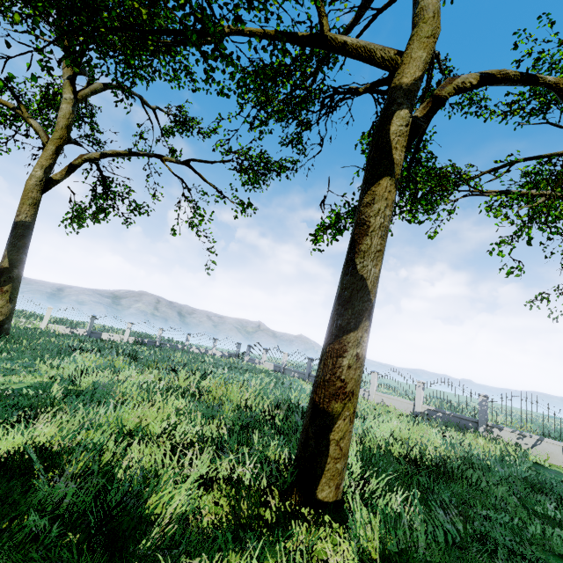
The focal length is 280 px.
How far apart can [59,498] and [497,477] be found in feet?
35.6

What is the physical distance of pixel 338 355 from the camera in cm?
512

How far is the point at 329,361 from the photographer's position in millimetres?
5168

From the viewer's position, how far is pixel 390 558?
400 centimetres

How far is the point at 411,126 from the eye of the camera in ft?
20.6

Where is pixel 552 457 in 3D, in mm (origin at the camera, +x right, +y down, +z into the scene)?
(11899, 7759, 12383)

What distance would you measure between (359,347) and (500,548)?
3955mm

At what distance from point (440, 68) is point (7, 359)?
25.5m

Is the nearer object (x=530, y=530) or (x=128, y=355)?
(x=530, y=530)

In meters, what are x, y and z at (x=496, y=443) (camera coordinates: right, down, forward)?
(9.32, 7.03, 12.20)

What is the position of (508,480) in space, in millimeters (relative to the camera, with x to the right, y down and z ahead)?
(6645, 5845, 8258)

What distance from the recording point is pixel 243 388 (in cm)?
1105

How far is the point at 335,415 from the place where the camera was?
4906mm

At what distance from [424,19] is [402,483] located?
10.4 metres

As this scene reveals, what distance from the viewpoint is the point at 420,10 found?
6668 millimetres

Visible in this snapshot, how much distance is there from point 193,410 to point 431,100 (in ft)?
34.0

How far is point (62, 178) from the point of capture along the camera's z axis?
17.5 meters

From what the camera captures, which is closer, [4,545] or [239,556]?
[4,545]

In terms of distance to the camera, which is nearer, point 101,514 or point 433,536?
point 101,514

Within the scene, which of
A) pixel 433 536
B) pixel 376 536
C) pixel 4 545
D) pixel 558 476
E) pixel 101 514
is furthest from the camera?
pixel 558 476

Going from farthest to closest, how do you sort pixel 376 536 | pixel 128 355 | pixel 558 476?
pixel 128 355, pixel 558 476, pixel 376 536

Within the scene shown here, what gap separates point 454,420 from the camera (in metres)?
15.5

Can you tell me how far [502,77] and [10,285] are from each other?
23.1 meters
